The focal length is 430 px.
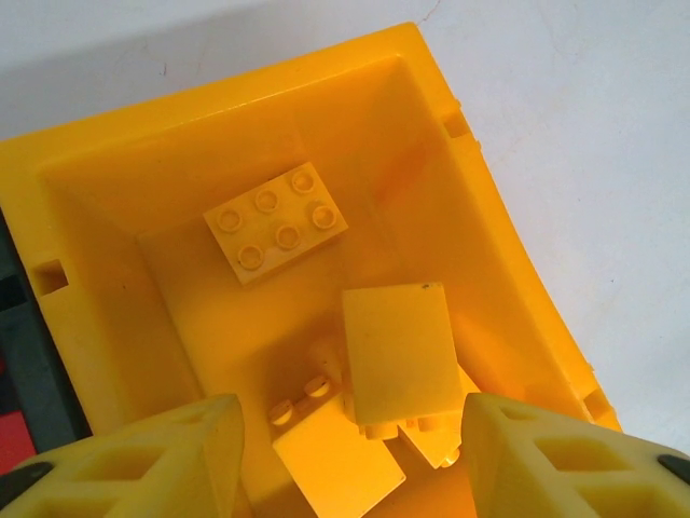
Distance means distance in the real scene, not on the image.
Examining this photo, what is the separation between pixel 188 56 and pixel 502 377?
0.617 ft

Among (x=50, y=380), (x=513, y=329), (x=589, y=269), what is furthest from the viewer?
(x=589, y=269)

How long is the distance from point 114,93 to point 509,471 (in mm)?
201

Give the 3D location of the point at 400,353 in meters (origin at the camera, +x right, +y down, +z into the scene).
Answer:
(0.017, 0.029, 0.130)

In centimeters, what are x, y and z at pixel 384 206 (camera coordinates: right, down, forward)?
(1.6, -2.2, 18.1)

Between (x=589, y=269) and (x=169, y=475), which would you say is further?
(x=589, y=269)

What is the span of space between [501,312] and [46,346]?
121 millimetres

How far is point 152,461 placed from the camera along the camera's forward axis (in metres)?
0.072

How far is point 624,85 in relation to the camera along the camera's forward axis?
0.232 metres

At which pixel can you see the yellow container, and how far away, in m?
(507, 248), 0.120 m

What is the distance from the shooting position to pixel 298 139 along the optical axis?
0.482ft

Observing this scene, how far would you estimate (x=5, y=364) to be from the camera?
93 mm

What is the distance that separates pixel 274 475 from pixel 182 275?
0.088m

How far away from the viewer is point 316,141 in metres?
0.156

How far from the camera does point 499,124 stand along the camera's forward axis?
8.43 inches

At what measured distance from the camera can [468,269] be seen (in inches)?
5.42

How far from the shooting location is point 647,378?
0.685ft

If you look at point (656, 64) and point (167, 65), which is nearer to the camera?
point (167, 65)
